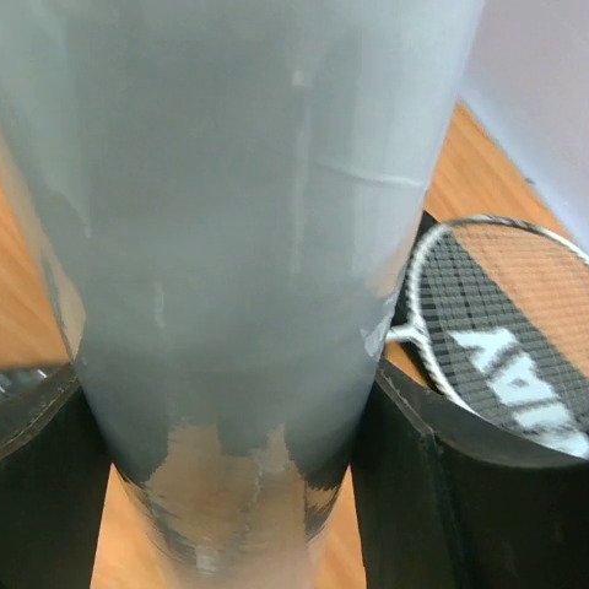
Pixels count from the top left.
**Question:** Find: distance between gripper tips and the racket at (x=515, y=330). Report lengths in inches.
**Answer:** 16.1

